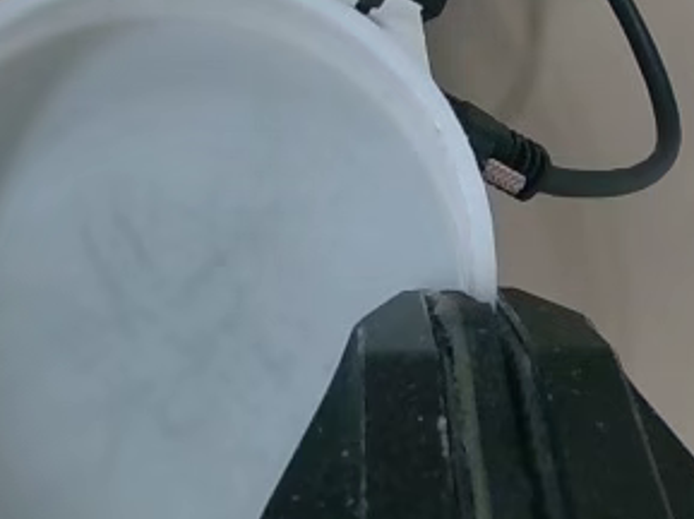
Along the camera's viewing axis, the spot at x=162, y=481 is 107mm out.
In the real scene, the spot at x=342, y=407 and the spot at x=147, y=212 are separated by 47mm, point to point.
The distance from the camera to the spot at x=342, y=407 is 72mm.
